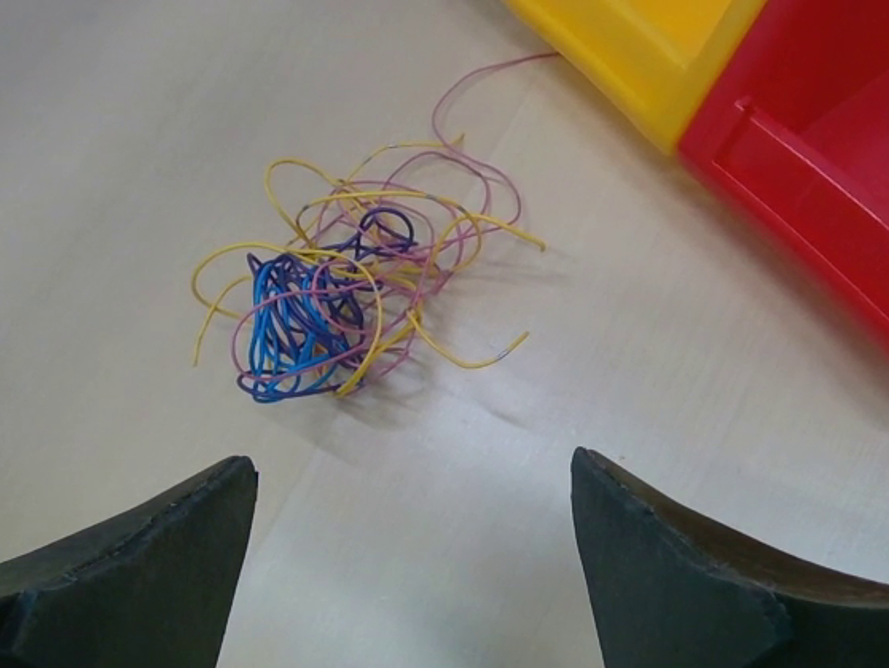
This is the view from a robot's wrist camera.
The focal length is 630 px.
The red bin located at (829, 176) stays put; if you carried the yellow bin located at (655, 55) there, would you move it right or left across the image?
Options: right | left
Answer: right
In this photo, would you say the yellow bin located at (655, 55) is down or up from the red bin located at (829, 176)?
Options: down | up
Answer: up
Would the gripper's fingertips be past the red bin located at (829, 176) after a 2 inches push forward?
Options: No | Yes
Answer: No
